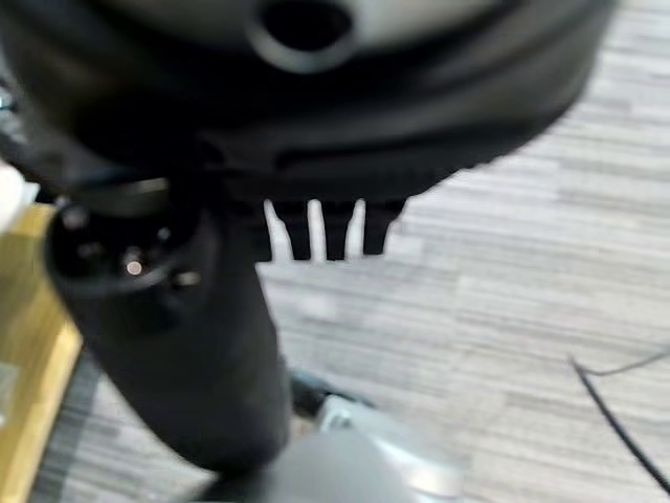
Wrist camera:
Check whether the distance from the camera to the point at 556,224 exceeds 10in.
Yes
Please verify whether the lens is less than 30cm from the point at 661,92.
No
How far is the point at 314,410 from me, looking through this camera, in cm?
49.6cm
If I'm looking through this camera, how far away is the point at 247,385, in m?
0.099m
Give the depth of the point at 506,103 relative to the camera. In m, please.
0.051m
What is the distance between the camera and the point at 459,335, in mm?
526mm
